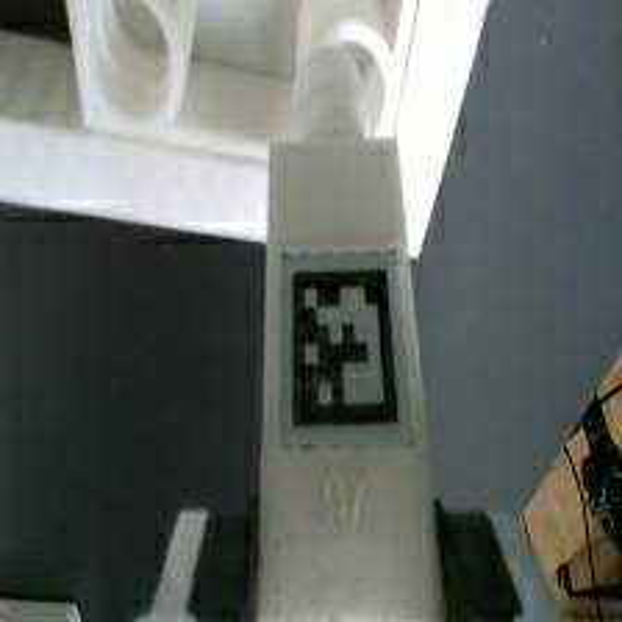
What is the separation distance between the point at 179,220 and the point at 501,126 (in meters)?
0.134

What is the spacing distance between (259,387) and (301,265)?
178 millimetres

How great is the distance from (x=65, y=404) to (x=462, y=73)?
23.3 centimetres

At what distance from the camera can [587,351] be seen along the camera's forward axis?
252 millimetres

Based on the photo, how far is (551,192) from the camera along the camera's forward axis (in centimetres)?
20.2

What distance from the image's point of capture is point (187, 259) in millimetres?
210

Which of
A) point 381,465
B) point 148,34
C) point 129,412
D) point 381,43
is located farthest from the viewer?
point 129,412

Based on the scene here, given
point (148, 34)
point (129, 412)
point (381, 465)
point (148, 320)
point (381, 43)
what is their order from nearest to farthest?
point (381, 465), point (381, 43), point (148, 34), point (148, 320), point (129, 412)

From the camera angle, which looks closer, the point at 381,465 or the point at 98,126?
the point at 381,465

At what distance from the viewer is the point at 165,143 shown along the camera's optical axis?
0.153 meters

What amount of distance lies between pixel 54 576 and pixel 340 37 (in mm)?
340

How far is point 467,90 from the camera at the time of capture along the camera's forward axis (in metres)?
0.178

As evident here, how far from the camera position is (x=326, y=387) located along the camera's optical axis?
76 millimetres

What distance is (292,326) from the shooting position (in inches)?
3.08

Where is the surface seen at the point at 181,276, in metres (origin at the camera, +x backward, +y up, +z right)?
(-0.215, 0.008, -0.066)

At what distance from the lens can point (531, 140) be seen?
190 mm

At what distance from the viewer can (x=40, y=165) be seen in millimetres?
150

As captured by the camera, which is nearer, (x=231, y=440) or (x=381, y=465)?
(x=381, y=465)

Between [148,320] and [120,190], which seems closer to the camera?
[120,190]

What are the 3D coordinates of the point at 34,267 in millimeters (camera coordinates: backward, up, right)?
(-209, 10, -133)

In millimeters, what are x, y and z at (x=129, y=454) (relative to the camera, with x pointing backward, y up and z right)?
(-277, -52, -117)
